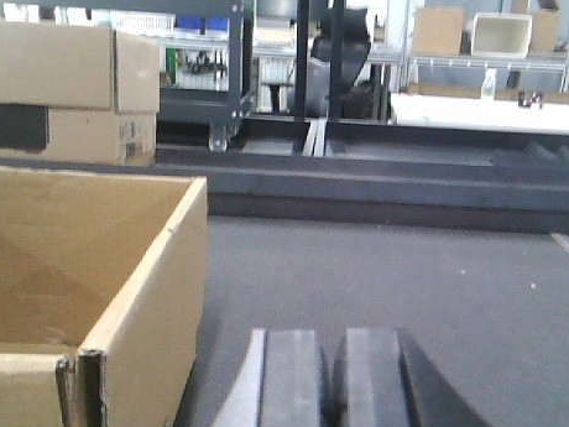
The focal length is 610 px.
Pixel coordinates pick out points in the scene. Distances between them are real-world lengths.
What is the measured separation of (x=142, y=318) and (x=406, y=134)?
5.545ft

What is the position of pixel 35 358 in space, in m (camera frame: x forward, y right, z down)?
(0.290, -0.113, 0.066)

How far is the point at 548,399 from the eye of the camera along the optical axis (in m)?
0.589

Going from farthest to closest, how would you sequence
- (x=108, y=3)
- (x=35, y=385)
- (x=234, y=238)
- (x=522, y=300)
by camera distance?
(x=108, y=3) → (x=234, y=238) → (x=522, y=300) → (x=35, y=385)

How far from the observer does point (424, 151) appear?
1.912 metres

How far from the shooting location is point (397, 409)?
0.086 metres

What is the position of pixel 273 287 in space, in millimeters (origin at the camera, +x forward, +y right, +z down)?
(792, -13, 96)

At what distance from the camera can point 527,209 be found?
3.242 feet

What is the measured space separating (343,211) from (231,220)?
7.25 inches

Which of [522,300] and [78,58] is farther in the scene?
[78,58]

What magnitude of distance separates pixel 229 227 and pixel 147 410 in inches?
22.79

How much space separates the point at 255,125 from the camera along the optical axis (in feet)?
6.465

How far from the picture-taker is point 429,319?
72.4 cm

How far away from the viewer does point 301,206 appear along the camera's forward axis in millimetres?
1016

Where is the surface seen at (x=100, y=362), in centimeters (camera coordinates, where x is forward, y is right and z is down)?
(30.2, -8.7, 7.1)

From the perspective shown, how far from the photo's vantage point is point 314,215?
40.18 inches

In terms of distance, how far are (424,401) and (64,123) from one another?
1.067 meters

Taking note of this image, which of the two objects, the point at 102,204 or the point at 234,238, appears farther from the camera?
the point at 234,238

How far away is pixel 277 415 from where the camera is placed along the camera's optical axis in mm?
87

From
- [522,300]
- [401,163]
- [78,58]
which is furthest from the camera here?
[401,163]

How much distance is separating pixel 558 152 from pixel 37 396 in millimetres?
1927

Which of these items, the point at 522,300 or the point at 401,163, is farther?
the point at 401,163

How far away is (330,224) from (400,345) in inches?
35.54
